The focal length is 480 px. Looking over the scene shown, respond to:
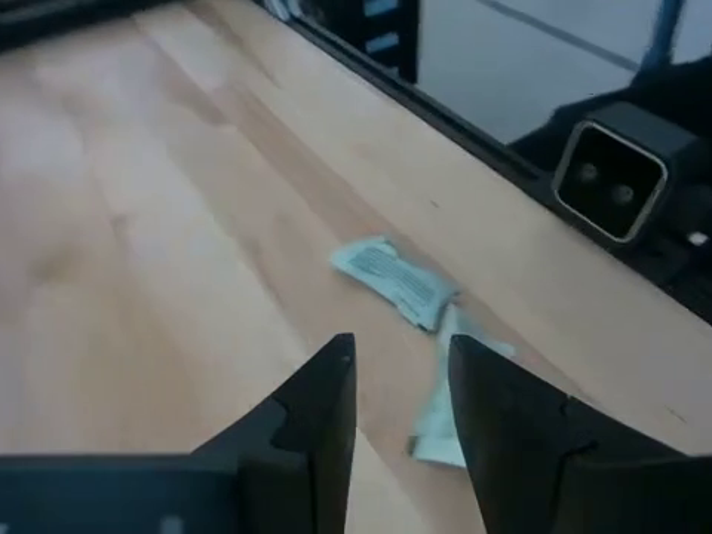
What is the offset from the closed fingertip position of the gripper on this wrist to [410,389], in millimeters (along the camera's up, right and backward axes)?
(-26, 10, -73)

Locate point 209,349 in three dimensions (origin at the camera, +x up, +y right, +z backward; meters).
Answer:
(-0.035, -0.061, -0.201)

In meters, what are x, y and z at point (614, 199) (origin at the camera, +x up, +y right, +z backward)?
(0.028, 0.109, -0.201)

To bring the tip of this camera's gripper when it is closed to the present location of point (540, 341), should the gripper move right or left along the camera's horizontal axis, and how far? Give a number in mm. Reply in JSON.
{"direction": "right", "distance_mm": 63}

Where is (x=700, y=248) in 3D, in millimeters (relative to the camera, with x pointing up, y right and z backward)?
(8, 145, -199)

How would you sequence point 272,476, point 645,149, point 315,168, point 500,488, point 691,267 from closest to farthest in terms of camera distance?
point 272,476, point 500,488, point 645,149, point 691,267, point 315,168

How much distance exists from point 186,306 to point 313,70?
0.22 m

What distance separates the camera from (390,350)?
195 millimetres

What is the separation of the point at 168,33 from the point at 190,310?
306 millimetres

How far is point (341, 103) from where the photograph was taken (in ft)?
1.05

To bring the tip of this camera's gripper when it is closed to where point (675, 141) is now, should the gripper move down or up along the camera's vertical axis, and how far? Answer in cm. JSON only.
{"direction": "up", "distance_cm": 6.8}

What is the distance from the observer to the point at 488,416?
0.08m

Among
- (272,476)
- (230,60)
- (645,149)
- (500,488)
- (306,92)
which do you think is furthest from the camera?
(230,60)

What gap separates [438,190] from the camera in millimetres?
258

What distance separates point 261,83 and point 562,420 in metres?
0.33

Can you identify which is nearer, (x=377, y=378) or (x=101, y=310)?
(x=377, y=378)

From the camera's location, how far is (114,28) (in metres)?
0.42

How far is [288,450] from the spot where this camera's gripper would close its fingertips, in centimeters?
5.4

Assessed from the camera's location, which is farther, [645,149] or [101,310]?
[101,310]

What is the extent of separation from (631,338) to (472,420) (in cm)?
13.5

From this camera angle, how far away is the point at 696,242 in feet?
0.64

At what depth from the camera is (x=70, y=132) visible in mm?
319

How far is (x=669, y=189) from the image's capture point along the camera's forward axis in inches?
7.15

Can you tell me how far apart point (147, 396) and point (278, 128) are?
0.608ft

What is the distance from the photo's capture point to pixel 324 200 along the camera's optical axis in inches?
10.17

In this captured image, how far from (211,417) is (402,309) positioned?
0.285 ft

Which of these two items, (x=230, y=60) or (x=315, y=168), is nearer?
(x=315, y=168)
